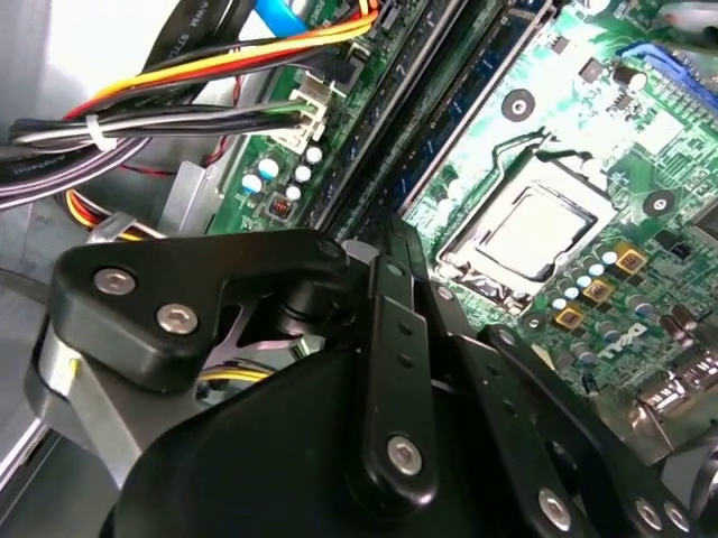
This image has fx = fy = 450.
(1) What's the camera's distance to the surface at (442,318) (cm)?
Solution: About 11.5 centimetres
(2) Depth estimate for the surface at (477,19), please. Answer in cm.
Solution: About 14.4 centimetres
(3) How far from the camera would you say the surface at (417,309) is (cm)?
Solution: About 12.7 centimetres
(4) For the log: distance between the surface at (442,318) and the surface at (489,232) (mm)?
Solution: About 81 millimetres
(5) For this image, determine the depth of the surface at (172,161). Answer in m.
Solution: About 0.192 metres
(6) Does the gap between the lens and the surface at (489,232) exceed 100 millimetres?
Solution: Yes
